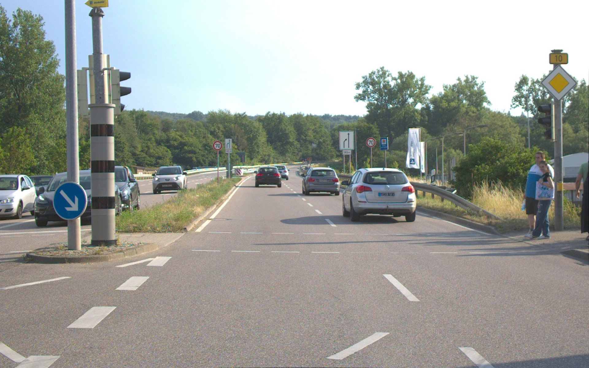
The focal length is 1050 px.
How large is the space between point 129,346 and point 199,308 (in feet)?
7.45

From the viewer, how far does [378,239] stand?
2172 cm

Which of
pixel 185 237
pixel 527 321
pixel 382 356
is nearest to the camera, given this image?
pixel 382 356

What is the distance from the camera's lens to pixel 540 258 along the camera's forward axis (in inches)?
689

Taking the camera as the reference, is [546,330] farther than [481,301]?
No

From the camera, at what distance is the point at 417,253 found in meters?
18.4

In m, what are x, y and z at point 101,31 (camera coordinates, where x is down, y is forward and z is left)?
(-2.64, 18.76, 3.41)

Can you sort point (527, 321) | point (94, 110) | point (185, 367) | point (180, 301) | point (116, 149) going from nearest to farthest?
point (185, 367) → point (527, 321) → point (180, 301) → point (116, 149) → point (94, 110)

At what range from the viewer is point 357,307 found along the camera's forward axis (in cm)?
1130

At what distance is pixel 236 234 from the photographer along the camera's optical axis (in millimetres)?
22968

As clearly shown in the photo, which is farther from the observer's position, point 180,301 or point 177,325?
point 180,301

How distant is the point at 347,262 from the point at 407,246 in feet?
11.6

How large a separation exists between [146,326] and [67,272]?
193 inches

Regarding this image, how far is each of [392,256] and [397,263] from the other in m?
1.28

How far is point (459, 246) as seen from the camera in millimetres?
20057

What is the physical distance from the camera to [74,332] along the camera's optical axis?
9.51m

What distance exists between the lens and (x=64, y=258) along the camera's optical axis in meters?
16.0

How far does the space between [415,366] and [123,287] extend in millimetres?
5769

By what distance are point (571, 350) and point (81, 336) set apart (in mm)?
4246

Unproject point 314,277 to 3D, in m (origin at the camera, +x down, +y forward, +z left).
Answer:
(1.32, 14.27, -0.30)

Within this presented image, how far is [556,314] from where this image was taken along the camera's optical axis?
10857 millimetres

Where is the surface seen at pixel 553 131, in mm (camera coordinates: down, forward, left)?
(-1102, 23683, -5878)

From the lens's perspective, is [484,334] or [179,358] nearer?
[179,358]
